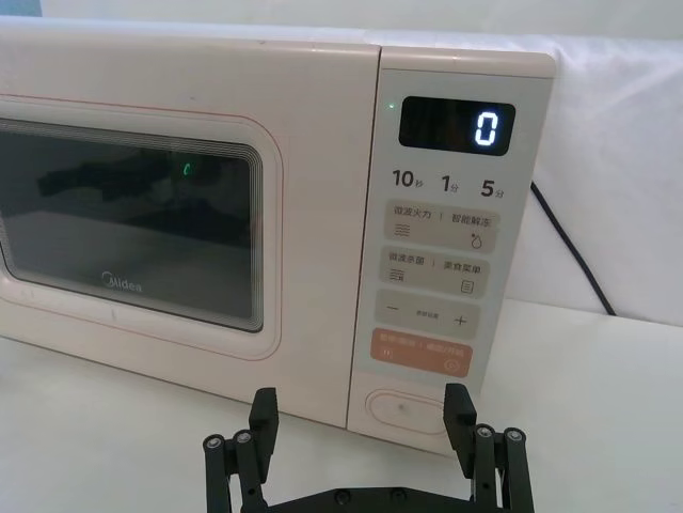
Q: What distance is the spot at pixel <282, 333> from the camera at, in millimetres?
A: About 275 millimeters from the camera.
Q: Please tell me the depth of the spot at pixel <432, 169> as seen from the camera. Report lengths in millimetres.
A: It's roughly 210 millimeters from the lens.
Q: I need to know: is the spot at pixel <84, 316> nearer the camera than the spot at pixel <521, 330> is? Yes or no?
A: Yes
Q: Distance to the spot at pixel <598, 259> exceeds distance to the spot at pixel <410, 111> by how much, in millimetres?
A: Roughly 282 millimeters farther from the camera.
